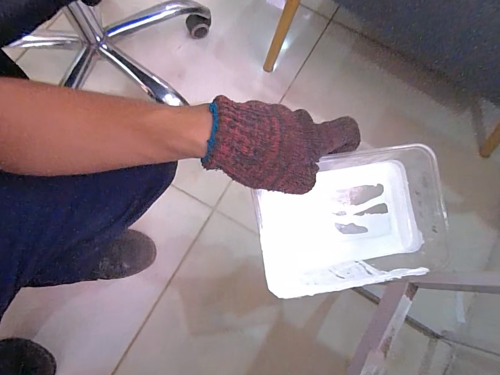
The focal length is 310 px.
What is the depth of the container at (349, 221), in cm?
30.7
